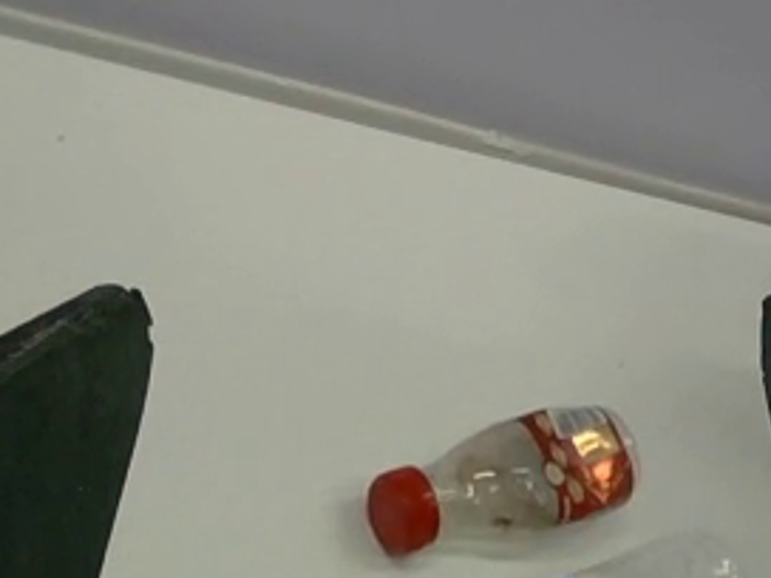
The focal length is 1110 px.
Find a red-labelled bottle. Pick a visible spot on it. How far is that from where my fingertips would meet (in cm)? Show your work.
Where the fingertips would meet: at (454, 301), depth ≈ 14.9 cm
Red-labelled bottle: at (542, 468), depth ≈ 56.5 cm
Forward = object depth − fingertip depth = 56.5 − 14.9 = 41.6 cm
Right of the fingertips ≈ 2.8 cm
Down from the fingertips ≈ 13.1 cm
Total distance = √(forward² + right² + down²) = √(41.6² + 2.8² + 13.1²) = 43.7 cm
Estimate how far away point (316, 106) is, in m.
0.80
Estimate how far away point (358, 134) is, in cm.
78.8
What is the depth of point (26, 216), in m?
0.60
